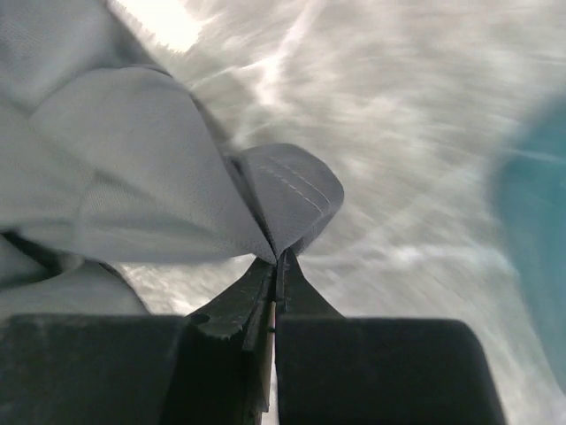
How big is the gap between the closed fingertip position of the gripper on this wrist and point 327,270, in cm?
9.3

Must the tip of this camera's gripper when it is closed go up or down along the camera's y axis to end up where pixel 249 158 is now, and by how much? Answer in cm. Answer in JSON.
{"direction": "up", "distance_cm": 4.7}

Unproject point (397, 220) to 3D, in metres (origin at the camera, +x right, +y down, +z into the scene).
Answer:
(0.072, 0.006, 0.232)

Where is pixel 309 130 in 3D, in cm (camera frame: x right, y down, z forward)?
(1.1, -4.6, 20.0)

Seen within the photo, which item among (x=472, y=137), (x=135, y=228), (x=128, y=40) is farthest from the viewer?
(x=472, y=137)

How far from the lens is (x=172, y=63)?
175 millimetres

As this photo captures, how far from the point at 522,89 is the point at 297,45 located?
14.7cm

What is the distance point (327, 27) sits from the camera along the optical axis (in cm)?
18.3

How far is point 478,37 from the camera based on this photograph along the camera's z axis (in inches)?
7.92

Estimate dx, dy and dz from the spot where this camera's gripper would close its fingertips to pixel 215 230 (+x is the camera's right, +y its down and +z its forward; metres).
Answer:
(-0.031, -0.009, 0.020)

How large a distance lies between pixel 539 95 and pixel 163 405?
27.3 cm

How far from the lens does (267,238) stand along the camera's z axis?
14.5 cm

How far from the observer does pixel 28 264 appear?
20.1 centimetres

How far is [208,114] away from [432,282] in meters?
0.194

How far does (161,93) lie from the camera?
0.176m

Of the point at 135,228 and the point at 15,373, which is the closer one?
the point at 15,373

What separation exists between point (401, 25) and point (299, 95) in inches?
2.68

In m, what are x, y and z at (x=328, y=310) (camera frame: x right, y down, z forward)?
(0.009, 0.023, 0.081)

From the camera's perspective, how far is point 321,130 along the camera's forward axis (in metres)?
0.201

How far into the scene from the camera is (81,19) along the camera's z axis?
0.160 meters

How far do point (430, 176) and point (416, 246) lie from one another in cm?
5.0

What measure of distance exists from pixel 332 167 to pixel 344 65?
58 millimetres

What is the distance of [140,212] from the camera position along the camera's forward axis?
18.5cm

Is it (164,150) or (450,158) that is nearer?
(164,150)

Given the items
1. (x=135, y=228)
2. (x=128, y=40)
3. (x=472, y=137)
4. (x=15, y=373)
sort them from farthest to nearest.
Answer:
1. (x=472, y=137)
2. (x=135, y=228)
3. (x=128, y=40)
4. (x=15, y=373)

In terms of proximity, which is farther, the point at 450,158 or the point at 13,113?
the point at 450,158

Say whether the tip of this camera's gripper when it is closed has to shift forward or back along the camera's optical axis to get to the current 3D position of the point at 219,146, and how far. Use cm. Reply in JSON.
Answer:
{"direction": "forward", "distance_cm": 4.4}
